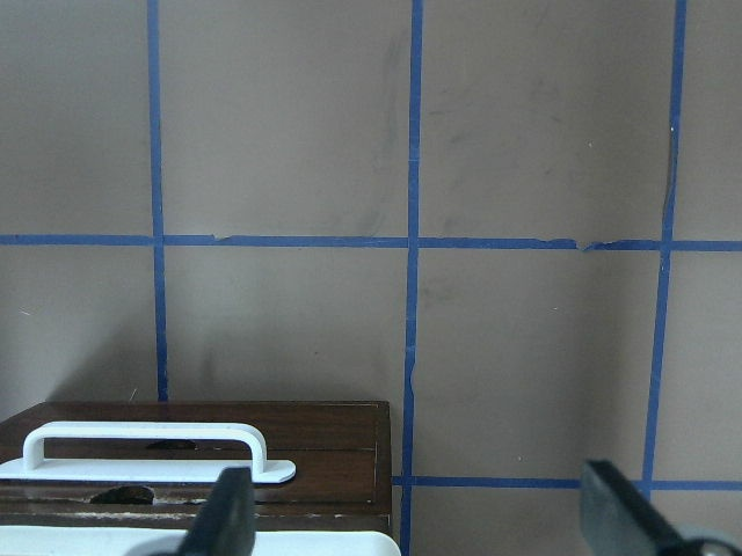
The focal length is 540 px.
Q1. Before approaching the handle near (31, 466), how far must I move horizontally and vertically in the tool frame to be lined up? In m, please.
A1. Move the gripper 0.252 metres to the left and 0.093 metres down.

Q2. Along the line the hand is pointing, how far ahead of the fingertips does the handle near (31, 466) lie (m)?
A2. The handle near (31, 466): 0.207 metres.

